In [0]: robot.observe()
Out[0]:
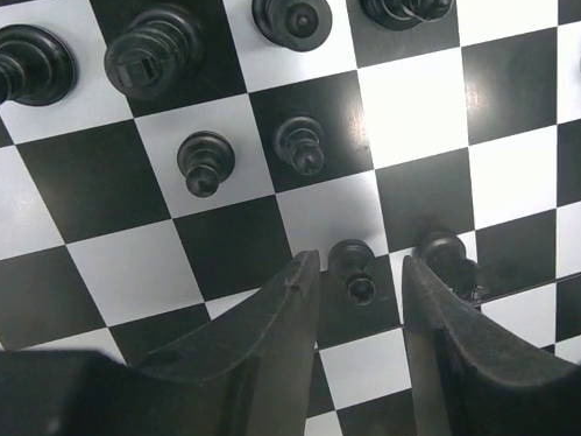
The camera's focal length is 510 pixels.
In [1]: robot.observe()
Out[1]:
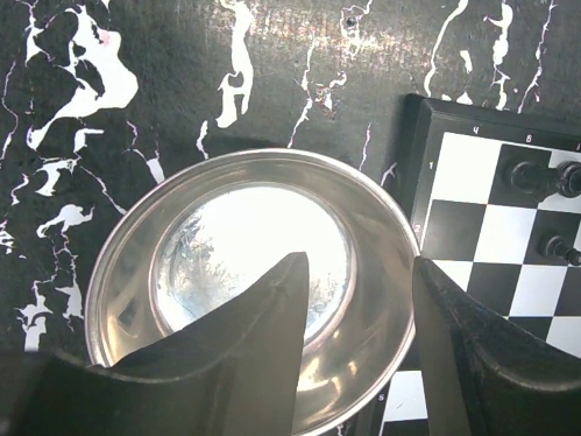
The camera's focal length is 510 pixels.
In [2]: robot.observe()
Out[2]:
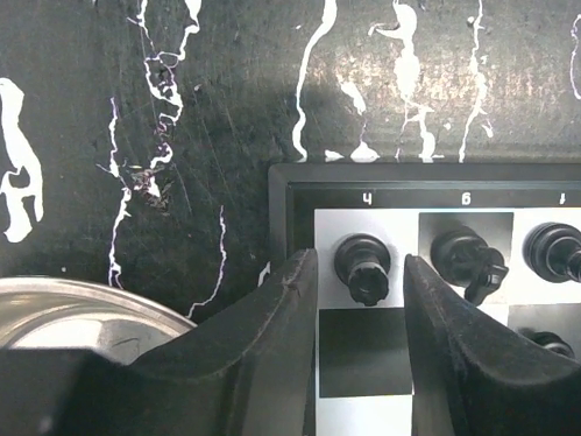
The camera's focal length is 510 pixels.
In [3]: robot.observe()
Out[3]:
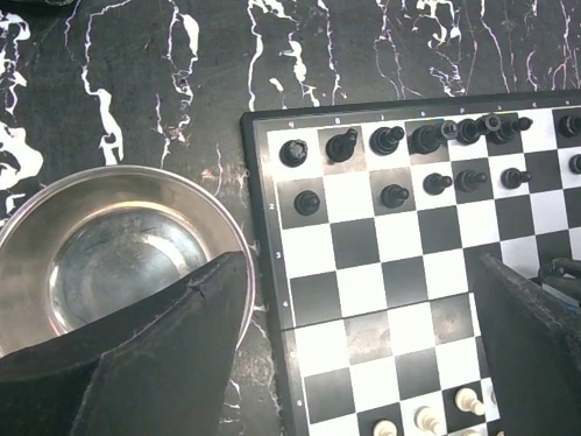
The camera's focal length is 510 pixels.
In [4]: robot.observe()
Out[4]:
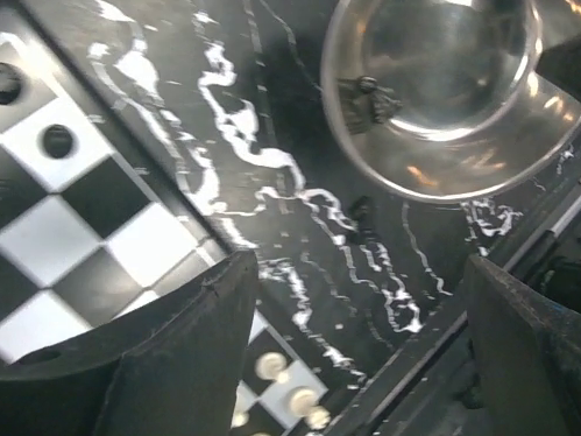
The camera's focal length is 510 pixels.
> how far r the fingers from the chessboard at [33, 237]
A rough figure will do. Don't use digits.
Seventeen centimetres.
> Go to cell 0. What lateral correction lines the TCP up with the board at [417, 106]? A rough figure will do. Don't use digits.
Right: two centimetres.
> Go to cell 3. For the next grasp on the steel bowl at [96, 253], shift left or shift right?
Left.
